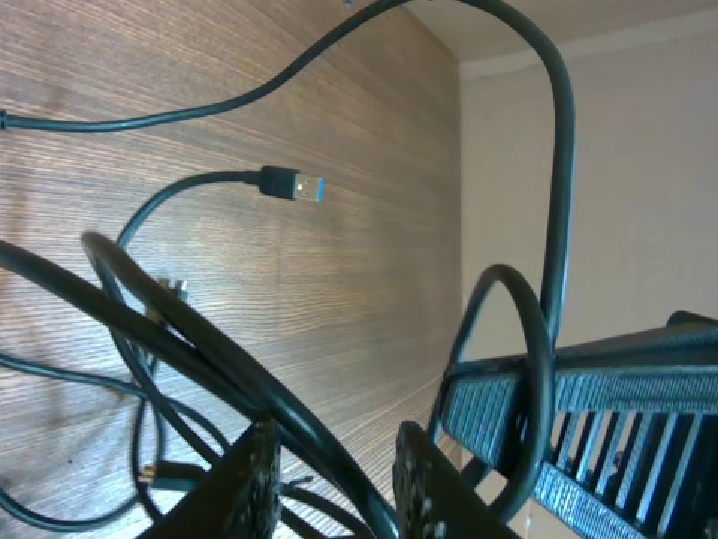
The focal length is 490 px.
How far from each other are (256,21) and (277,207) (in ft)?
0.49

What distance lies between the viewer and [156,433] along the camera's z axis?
0.31 m

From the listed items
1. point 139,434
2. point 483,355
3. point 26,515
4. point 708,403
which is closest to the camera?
point 708,403

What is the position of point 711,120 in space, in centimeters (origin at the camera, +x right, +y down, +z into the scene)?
(46.6, -19.7, 65.0)

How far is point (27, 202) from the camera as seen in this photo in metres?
0.24

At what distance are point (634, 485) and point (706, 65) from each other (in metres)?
0.74

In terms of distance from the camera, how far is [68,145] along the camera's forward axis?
0.26 metres

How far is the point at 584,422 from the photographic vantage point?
11.9 cm

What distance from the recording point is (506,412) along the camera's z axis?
0.383 feet

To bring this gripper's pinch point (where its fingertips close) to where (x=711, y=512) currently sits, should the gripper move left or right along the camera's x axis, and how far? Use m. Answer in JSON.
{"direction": "right", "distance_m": 0.082}

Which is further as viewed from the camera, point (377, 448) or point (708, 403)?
point (377, 448)

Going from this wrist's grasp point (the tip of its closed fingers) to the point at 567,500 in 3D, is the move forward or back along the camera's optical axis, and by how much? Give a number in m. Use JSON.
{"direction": "forward", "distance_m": 0.018}

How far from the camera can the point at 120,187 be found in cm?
28.8

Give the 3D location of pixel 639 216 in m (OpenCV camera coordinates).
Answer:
(0.396, -0.075, 0.693)

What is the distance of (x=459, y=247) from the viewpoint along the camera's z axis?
812 millimetres

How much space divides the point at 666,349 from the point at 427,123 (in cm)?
61.6

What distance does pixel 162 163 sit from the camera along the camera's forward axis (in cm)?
31.3

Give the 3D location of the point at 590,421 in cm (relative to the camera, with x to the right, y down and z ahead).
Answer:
(5.4, 3.6, 11.4)

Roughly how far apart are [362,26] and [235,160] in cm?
26.5

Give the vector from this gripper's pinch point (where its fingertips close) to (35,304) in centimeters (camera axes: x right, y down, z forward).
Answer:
(-16.6, -1.6, 15.2)

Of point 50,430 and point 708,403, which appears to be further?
point 50,430

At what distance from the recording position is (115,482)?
28.7 cm

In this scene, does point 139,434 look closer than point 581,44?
Yes

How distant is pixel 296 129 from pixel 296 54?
67mm

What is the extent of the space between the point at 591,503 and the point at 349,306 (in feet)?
1.34

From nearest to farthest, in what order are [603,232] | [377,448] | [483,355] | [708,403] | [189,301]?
[708,403] < [189,301] < [377,448] < [603,232] < [483,355]

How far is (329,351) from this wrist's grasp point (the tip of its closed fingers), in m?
0.39
